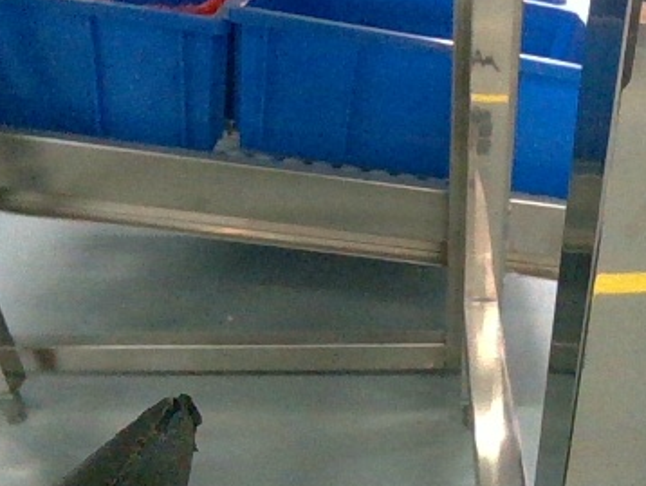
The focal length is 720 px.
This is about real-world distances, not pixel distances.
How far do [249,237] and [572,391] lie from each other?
72.0 cm

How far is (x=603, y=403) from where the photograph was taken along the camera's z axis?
20.3cm

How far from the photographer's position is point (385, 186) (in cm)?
84.9

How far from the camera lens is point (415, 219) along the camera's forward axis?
869 mm

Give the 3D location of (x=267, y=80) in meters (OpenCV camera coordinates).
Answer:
(-0.061, -0.187, 0.848)

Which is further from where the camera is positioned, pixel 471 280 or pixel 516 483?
pixel 471 280

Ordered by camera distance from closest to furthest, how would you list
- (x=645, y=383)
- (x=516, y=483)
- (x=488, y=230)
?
(x=645, y=383) → (x=516, y=483) → (x=488, y=230)

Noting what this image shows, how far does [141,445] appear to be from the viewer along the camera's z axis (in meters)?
0.092

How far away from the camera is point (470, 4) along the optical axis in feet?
2.240

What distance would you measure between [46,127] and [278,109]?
0.283m

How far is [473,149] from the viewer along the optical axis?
0.705m

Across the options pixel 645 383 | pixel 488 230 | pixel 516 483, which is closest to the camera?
pixel 645 383

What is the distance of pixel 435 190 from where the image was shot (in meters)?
0.849

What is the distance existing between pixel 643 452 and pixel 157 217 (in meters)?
0.758

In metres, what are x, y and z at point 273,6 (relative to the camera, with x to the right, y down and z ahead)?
(-0.063, -0.310, 0.967)

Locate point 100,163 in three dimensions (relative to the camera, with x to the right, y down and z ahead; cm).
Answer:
(-25.3, -9.1, 87.0)

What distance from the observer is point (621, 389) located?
19.9 cm

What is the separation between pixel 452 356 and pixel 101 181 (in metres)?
0.466

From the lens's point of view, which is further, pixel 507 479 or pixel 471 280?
pixel 471 280

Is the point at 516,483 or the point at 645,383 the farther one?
the point at 516,483

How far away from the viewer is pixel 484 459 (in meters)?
0.595

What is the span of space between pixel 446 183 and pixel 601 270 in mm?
706

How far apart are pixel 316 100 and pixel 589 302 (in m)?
0.699
